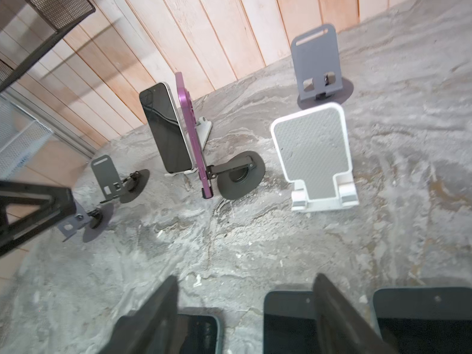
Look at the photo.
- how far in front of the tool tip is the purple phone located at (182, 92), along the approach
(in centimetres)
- 14.7 cm
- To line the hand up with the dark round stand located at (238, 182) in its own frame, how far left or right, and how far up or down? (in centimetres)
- left by 0.8 cm / down by 6.7 cm
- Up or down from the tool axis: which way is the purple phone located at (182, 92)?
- up
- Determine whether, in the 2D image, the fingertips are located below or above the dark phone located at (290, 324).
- above
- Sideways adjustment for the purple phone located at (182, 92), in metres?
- left by 0.059 m
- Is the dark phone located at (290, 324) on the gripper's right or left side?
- right
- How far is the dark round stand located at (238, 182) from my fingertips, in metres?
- 0.218 m
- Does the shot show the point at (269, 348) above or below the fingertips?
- below
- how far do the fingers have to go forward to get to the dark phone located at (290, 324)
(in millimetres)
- 37 mm
